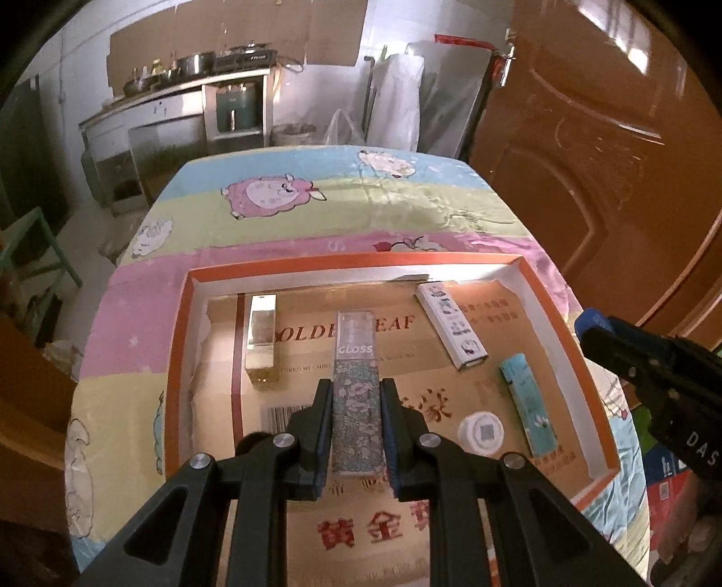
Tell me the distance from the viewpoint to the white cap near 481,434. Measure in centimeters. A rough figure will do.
about 15 cm
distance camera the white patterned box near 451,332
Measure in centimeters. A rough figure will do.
about 19 cm
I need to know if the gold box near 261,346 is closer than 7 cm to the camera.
no
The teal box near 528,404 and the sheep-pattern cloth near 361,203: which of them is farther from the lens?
the sheep-pattern cloth
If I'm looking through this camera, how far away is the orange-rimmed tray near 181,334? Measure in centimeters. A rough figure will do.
about 15 cm
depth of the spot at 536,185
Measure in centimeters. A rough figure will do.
about 58 cm
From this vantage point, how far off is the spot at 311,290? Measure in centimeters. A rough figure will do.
about 22 cm
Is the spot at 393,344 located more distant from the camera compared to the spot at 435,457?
yes
